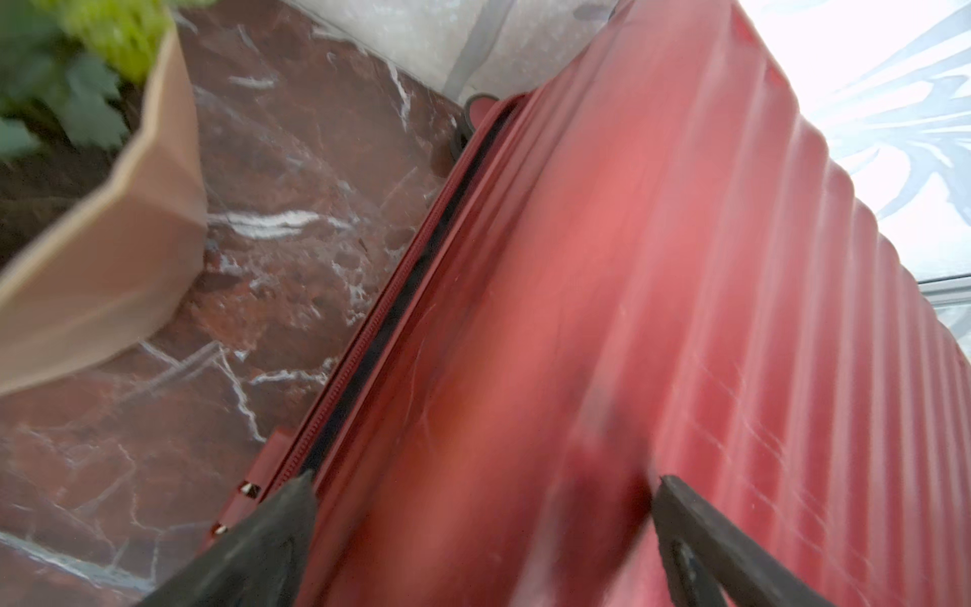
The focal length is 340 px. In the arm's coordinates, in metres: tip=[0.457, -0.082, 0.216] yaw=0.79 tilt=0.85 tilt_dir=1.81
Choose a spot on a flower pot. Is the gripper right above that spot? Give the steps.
Flower pot: pixel (92, 287)
Going straight down, the gripper lands at: (483, 494)
Offset right in the image ~ -0.102 m
Offset up in the image ~ 0.054 m
Image right, in the arm's axes = (cos(yaw), sin(yaw)) = (cos(0.79), sin(0.79)) = (0.704, 0.710)
Image up, in the arm's axes = (-sin(yaw), cos(yaw)) = (-0.710, 0.704)
Move = offset right * image right + offset up * image up = -0.102 * (0.704, 0.710) + 0.054 * (-0.710, 0.704) = (-0.110, -0.034) m
Target = tip + move = (0.457, -0.082) + (-0.110, -0.034) = (0.347, -0.116) m
Length of the move = sqrt((-0.110)**2 + (-0.034)**2) = 0.115 m
Lined up (within 0.02 m)? 0.115 >= 0.02, so no
